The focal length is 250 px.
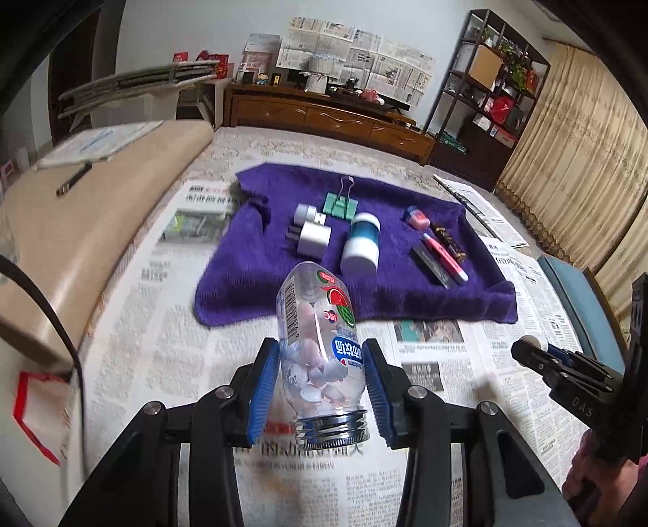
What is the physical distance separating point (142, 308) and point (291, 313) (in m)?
0.160

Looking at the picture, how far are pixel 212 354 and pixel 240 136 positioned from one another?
0.487 m

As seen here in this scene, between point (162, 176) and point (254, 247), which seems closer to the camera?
point (254, 247)

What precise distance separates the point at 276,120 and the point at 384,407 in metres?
2.136

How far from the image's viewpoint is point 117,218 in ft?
0.631

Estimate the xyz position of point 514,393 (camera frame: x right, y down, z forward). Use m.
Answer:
(0.224, 0.128, 0.199)

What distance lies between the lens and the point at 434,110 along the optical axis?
6.213 feet

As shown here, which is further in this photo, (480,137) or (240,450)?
(480,137)

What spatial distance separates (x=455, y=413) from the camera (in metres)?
0.065

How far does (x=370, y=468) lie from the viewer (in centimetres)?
13.8

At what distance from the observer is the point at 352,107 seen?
167.1cm

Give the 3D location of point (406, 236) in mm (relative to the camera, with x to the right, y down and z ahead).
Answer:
(118, -62, 323)

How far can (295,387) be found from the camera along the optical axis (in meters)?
0.086

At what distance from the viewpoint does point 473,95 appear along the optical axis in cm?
152.7

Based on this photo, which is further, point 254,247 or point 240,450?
point 254,247

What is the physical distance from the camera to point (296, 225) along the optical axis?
11.10 inches

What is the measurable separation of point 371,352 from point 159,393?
5.93 inches
